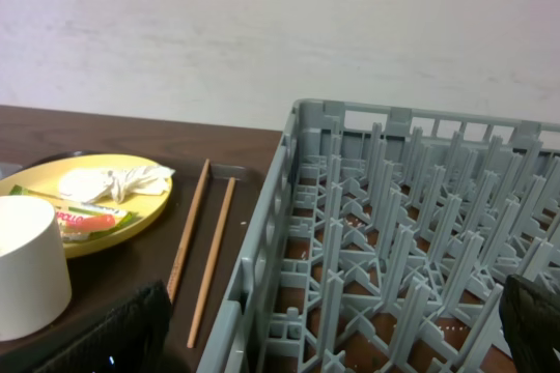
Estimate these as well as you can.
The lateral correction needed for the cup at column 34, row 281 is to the left.
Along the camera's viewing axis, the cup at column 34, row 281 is 23cm out.
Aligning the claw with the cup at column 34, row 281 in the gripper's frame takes 20cm to the left and 8cm down.
